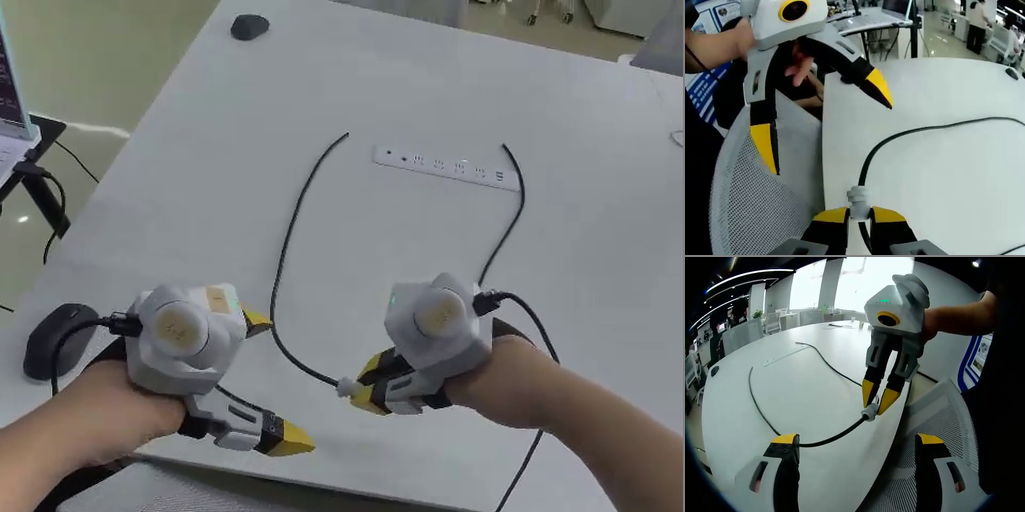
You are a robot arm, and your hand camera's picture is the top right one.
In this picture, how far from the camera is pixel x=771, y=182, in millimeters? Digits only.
194
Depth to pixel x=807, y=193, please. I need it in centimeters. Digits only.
23.7
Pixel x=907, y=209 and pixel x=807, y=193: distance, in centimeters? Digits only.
18.5
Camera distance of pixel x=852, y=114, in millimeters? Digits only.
336
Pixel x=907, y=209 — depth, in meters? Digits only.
0.188
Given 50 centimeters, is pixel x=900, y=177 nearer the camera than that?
Yes.
